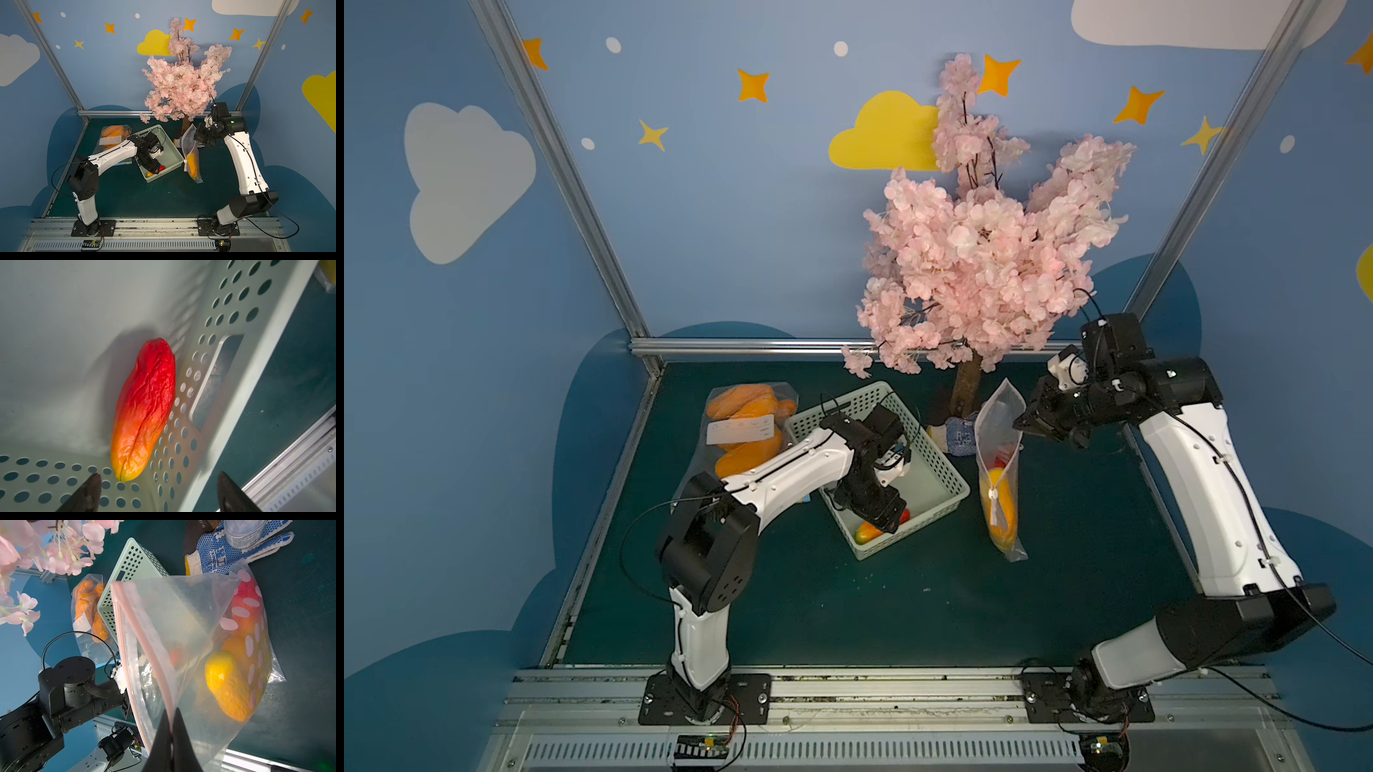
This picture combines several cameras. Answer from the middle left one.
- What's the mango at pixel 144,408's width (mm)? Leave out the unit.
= 46
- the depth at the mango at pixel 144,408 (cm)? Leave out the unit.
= 12.1
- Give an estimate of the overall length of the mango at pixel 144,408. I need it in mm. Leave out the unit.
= 122
